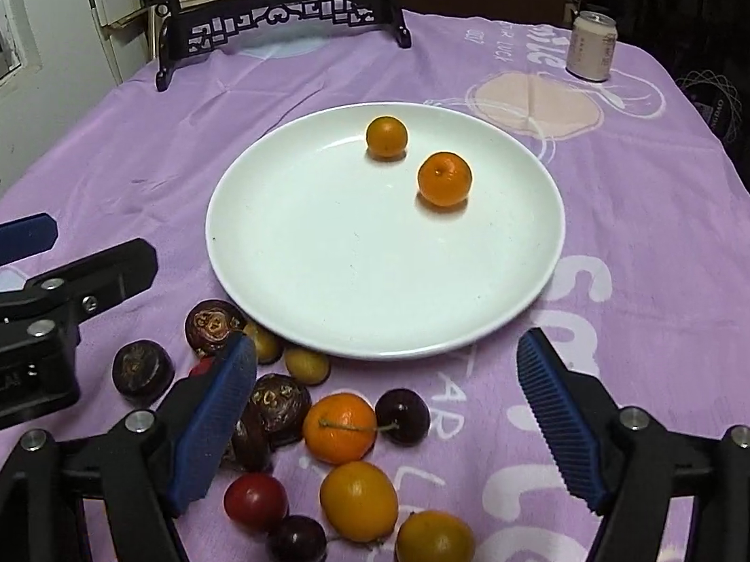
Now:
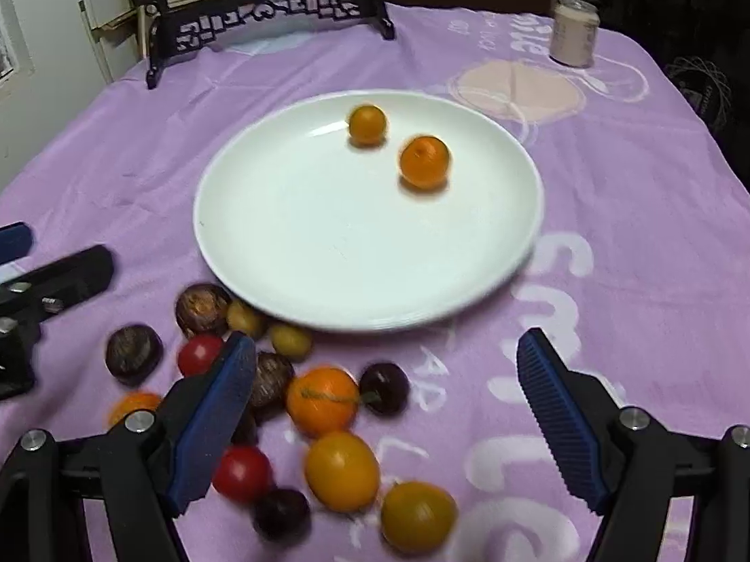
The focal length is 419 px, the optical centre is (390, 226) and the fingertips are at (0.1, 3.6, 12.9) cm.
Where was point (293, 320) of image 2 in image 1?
[309, 344]
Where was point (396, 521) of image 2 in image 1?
[413, 551]
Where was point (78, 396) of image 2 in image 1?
[89, 412]
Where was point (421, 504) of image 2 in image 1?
[440, 535]
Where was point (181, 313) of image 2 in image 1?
[191, 331]
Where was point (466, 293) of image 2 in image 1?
[486, 319]
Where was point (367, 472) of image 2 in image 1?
[385, 501]
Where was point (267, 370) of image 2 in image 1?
[281, 394]
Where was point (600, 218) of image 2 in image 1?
[619, 240]
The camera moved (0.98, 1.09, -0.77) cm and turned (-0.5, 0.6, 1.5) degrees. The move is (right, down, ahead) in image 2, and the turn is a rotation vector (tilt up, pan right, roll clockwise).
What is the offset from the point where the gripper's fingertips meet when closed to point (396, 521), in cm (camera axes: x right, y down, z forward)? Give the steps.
Same point in image 1: (413, 551)
Lens distortion: too large to triangulate
Estimated depth ~ 15.1 cm
Right of the camera ~ 0.3 cm
Down from the camera ~ 13.0 cm
Offset = (right, down, depth) - fingertips = (0.3, 13.0, 15.1) - (0.1, 3.6, 12.9) = (0.2, 9.4, 2.2) cm
Between the fingers? no
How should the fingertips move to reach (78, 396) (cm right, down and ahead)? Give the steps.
Same point in image 1: (89, 412)
Lens distortion: too large to triangulate
Estimated depth ~ 20.5 cm
Right of the camera ~ -20.9 cm
Down from the camera ~ 11.4 cm
Offset = (right, down, depth) - fingertips = (-20.9, 11.4, 20.5) - (0.1, 3.6, 12.9) = (-21.0, 7.8, 7.6) cm
Between the fingers? no
